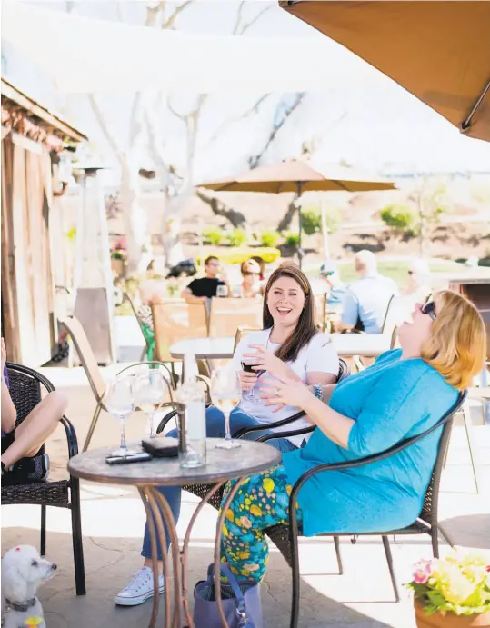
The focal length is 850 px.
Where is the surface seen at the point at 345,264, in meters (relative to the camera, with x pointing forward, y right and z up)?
(26.17, 3.08, 1.51)

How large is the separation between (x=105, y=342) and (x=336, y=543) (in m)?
6.38

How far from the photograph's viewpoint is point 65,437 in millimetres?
5641

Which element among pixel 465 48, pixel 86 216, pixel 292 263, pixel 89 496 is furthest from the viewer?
pixel 86 216

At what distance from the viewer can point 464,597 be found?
88.0 inches

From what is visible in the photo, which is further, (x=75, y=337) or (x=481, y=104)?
(x=75, y=337)

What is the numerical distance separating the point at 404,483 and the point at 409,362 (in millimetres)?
393

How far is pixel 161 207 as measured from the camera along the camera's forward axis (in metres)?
30.1

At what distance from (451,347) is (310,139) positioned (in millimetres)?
25964

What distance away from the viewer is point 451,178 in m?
31.8

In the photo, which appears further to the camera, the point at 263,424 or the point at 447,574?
the point at 263,424

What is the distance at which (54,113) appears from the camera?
9.04 m

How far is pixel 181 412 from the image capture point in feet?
7.63

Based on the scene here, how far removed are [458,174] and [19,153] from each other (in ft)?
83.5

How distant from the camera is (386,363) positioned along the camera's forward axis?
8.98 feet

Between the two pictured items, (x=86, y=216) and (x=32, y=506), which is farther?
(x=86, y=216)

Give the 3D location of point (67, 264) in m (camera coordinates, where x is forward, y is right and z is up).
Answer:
(12.46, -2.60, 0.73)

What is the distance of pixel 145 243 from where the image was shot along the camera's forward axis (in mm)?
22688

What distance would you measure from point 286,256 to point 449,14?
22906 mm

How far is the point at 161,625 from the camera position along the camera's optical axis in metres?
2.80

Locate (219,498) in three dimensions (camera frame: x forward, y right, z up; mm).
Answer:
(2934, -88, -636)

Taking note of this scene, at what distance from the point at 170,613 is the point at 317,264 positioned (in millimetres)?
23477

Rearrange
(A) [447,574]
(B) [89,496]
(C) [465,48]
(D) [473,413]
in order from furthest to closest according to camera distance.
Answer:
(D) [473,413]
(B) [89,496]
(C) [465,48]
(A) [447,574]
